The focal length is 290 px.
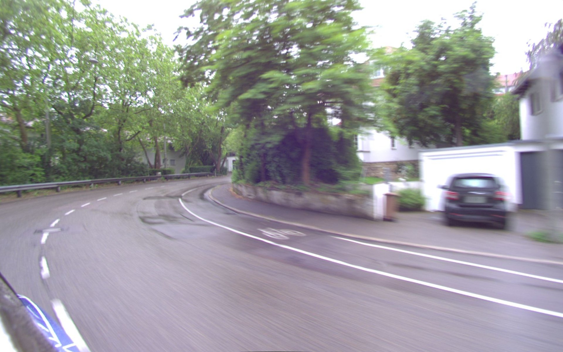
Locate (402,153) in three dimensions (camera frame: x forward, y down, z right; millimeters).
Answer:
(23369, -1667, 9999)

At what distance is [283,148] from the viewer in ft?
41.4

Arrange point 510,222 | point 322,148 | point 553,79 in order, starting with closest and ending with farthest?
point 553,79 < point 510,222 < point 322,148

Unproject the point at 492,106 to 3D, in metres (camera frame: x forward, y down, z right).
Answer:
(17.70, -4.00, 13.02)

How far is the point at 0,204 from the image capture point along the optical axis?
603 inches

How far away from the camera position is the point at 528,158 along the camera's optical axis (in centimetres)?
1136

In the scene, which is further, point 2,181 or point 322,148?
point 2,181

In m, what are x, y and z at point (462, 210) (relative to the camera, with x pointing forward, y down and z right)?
(8.43, 0.99, 5.35)

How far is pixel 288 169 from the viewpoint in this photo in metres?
12.8

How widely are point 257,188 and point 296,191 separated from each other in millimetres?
3340

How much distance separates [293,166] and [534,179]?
9347 mm

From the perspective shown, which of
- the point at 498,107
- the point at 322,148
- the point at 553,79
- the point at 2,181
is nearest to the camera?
the point at 553,79

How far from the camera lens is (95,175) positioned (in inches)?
1189

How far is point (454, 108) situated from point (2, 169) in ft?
96.9

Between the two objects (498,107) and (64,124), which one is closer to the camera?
(498,107)

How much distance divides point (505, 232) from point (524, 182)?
17.8ft

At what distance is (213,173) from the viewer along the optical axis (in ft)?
163

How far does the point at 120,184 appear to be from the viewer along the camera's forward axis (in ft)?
98.3

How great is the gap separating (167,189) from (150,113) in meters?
14.8

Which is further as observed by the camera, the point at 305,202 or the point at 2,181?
the point at 2,181

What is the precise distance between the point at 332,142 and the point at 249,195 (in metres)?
5.30

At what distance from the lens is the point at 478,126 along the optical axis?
59.1 ft

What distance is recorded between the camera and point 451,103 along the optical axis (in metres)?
18.0
